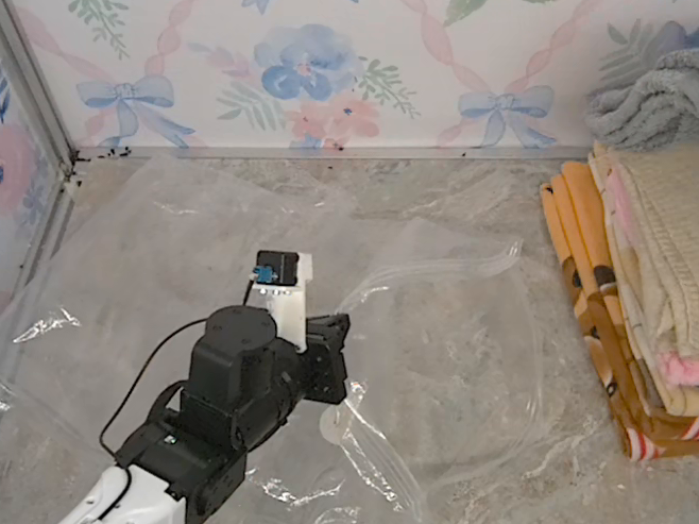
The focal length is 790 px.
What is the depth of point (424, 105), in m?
1.213
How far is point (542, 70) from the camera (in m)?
1.164
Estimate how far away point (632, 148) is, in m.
0.909
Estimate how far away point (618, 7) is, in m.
1.076
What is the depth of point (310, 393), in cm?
74.3
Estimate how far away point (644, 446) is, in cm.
90.9
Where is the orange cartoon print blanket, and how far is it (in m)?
(602, 323), 1.004 m
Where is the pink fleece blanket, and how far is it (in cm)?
(647, 314), 87.6 cm
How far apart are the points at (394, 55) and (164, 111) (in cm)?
36.8
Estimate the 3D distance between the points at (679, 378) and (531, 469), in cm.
20.0
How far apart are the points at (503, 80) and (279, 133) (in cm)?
35.6
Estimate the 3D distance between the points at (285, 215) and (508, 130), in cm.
37.7
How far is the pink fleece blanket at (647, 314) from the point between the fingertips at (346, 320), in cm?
33.3
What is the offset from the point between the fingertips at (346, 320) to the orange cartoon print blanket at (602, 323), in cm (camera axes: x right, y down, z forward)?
31.2, 2.4, 18.3
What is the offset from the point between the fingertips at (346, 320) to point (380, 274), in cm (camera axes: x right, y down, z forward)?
3.5, -4.7, 0.8
